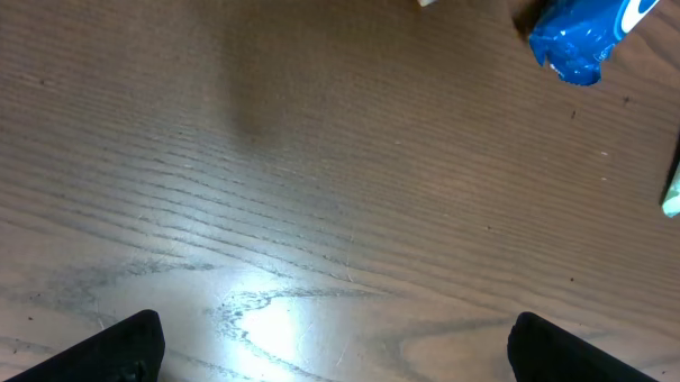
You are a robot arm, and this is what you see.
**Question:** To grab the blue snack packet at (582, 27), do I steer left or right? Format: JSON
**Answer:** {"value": "right"}

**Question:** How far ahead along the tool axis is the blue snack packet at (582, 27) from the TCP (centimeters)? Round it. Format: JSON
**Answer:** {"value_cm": 13}

